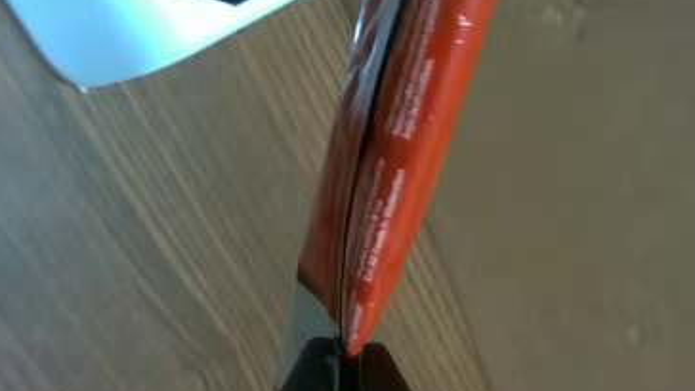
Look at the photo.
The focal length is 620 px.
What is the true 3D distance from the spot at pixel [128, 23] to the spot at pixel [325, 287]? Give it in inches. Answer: ~5.1 in
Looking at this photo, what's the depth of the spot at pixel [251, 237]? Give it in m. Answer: ~0.286 m
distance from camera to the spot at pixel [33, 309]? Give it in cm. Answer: ~22.0 cm
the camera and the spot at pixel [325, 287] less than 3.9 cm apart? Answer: no
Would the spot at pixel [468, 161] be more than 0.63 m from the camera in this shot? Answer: no
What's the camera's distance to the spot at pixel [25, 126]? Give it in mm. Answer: ~214 mm
